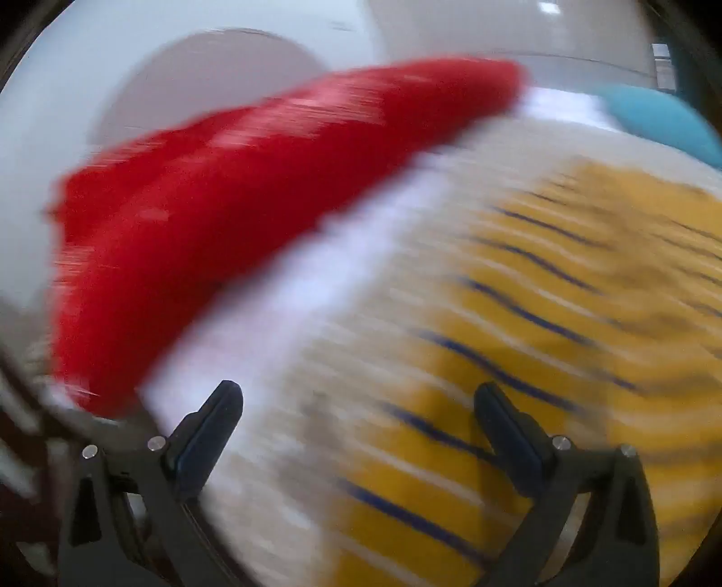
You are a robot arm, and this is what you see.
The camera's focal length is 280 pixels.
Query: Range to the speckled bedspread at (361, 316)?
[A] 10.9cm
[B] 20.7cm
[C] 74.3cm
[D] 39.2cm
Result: [B]
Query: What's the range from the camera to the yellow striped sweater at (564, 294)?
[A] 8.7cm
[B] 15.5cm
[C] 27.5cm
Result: [B]
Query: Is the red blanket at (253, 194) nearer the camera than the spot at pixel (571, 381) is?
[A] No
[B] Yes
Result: [A]
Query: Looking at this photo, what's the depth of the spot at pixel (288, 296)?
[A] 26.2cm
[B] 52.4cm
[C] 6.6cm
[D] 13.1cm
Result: [A]
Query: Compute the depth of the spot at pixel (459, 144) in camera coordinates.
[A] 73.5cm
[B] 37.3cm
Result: [B]
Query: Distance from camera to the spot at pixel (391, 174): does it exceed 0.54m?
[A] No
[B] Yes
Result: [A]
